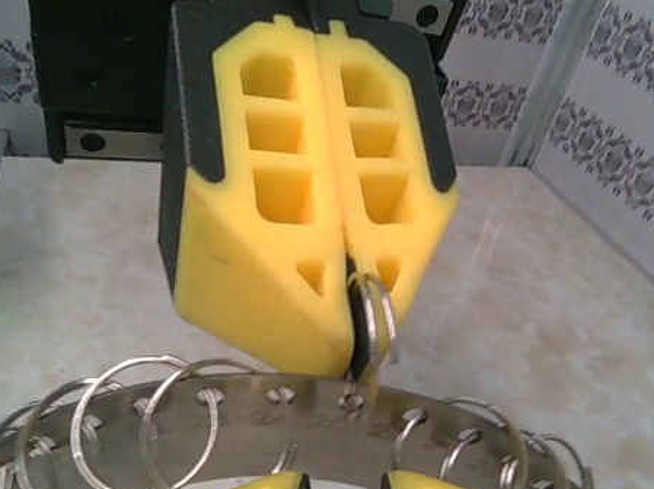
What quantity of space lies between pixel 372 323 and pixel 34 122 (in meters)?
0.708

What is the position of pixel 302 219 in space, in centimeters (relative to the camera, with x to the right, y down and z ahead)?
(-0.4, -0.4, 10.3)

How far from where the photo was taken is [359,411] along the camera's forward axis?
0.094 meters

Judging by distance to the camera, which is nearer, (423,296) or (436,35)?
(436,35)

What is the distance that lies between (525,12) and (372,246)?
2.662 ft

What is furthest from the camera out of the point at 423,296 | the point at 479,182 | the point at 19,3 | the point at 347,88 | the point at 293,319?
the point at 479,182

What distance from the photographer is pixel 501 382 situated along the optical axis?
487 mm

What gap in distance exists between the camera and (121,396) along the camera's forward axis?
95 millimetres

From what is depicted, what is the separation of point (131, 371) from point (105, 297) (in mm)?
89

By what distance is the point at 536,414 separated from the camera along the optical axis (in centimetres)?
46.4

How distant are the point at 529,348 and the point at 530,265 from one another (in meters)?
0.150

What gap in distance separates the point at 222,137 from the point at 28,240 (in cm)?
50.2

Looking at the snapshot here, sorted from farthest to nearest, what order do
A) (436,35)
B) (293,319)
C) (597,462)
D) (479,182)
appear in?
(479,182) → (597,462) → (436,35) → (293,319)

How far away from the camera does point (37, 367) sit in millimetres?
416

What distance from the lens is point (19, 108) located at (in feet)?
2.208

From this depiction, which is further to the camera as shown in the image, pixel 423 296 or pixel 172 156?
pixel 423 296

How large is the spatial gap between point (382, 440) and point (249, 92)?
6.7 centimetres

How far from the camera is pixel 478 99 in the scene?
85.8 centimetres

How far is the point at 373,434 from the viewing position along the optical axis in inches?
3.74

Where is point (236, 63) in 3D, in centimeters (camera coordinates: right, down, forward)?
(-1.6, -3.2, 10.3)

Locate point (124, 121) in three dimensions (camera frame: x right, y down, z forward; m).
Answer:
(-0.051, -0.031, 0.148)

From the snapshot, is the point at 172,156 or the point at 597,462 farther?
the point at 597,462

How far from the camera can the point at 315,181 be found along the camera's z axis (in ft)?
0.325
